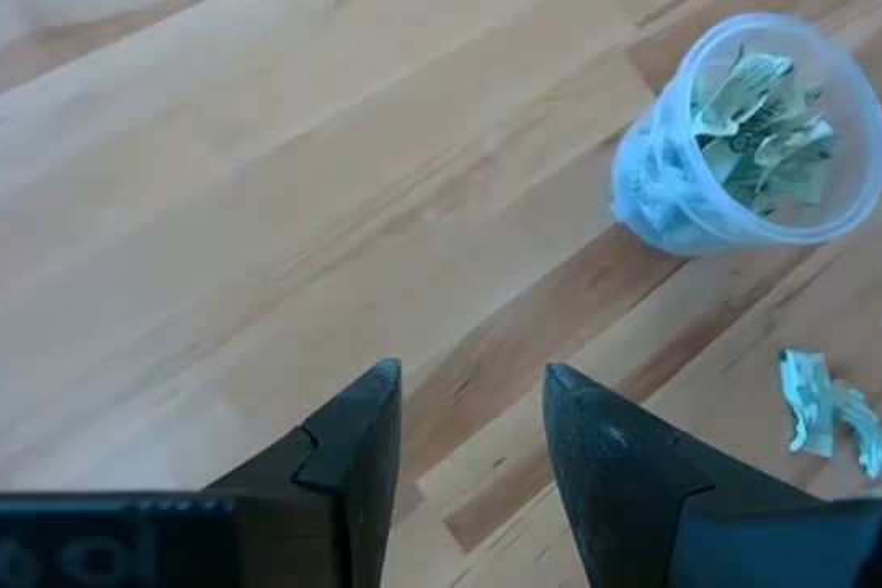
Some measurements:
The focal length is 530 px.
Which direction, left or right, aligns the end effector with the cup at (x=755, y=139)? Answer in a sentence. Answer: The answer is right.
What depth would a depth sensor at the camera report for the cup at (x=755, y=139)? Answer in a sentence. Answer: I'd estimate 0.241 m.
